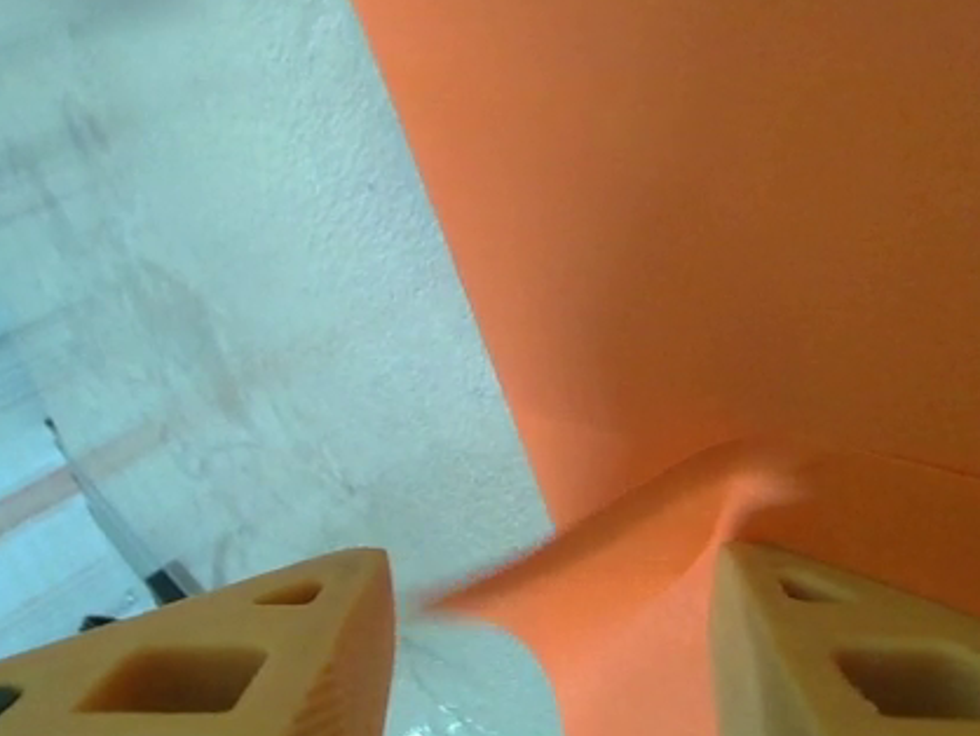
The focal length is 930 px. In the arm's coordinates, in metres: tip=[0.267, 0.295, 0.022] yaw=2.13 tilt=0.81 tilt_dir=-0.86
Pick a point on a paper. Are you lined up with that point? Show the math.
Paper: at (861, 50)
Going straight down, the gripper lands at: (569, 577)
Gap right in the picture: about 0.016 m
Gap up in the picture: about 0.058 m
Picture right, in the arm's axes = (cos(yaw), sin(yaw)) = (cos(2.13), sin(2.13)) = (-0.531, 0.848)
Picture up, in the arm's axes = (-sin(yaw), cos(yaw)) = (-0.848, -0.531)
Move = gap right * picture right + gap up * picture up = 0.016 * (-0.531, 0.848) + 0.058 * (-0.848, -0.531) = (-0.058, -0.017) m
New position = tip + move = (0.267, 0.295) + (-0.058, -0.017) = (0.209, 0.278) m
Length of the move = sqrt((-0.058)^2 + (-0.017)^2) = 0.060 m
Lined up (within 0.02 m)? 0.060 >= 0.02, so no
